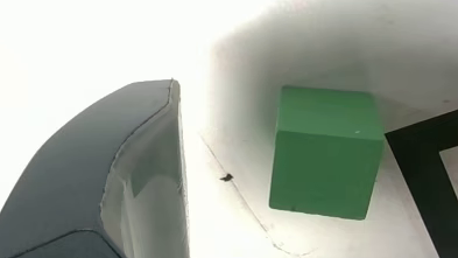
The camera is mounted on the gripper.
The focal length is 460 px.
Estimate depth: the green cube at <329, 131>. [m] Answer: 0.174 m
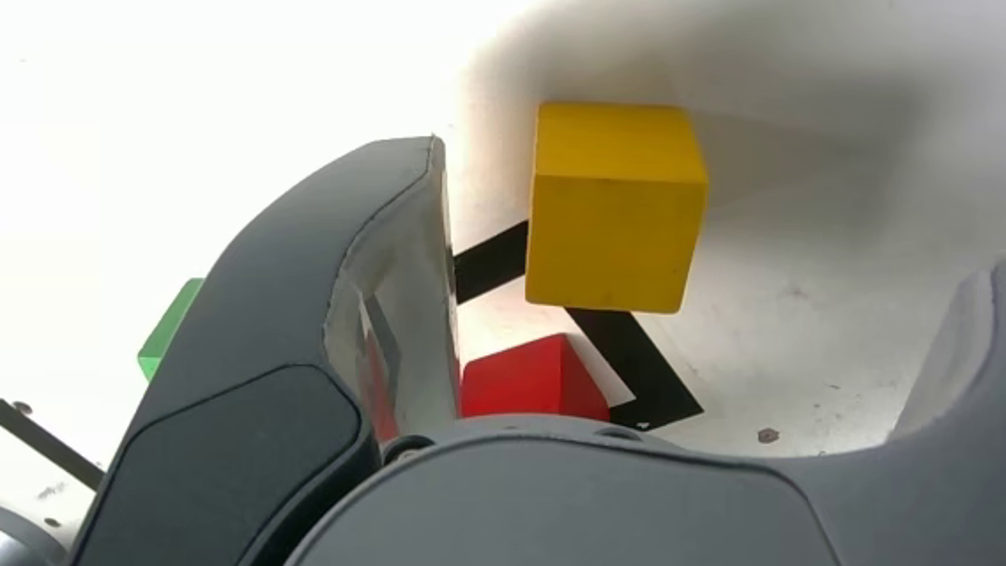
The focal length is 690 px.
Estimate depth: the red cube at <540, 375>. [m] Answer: 0.230 m
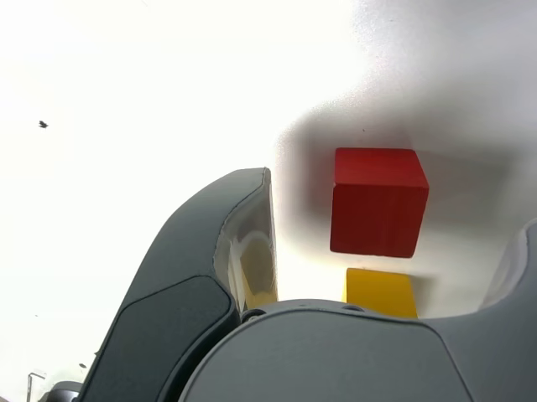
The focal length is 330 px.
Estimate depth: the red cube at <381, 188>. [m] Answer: 0.141 m
